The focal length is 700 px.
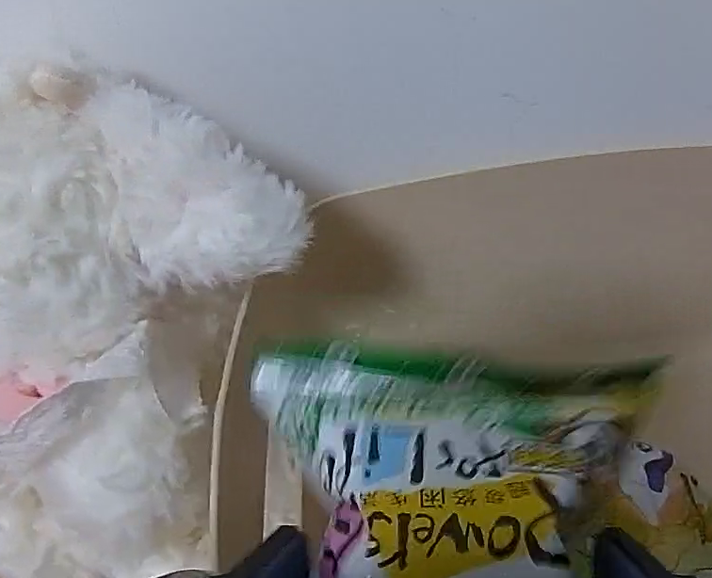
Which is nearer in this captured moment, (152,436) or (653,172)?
(152,436)

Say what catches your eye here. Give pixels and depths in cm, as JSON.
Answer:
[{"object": "beige bin", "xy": [642, 171], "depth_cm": 24.1}, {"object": "white plush animal", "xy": [68, 324], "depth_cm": 17.7}]

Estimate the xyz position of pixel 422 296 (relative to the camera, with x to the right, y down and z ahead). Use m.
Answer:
(0.026, 0.003, 0.279)

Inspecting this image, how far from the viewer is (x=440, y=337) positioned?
0.960 ft

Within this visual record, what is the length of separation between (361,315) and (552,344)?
0.273 ft

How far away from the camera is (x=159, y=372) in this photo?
182mm

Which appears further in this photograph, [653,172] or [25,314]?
[653,172]

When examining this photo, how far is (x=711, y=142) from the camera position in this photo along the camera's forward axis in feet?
0.84

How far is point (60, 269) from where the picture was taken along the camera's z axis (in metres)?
0.17

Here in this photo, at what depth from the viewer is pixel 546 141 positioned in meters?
0.28

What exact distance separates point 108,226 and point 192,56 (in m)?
0.13

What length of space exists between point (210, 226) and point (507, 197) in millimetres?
120

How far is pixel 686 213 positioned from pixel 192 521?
210mm

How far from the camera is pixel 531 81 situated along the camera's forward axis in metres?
0.26

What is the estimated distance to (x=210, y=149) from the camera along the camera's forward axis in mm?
175

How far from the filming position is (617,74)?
25.2 centimetres

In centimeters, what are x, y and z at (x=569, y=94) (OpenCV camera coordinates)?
(8.1, -7.8, 26.1)

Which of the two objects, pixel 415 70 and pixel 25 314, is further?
pixel 415 70
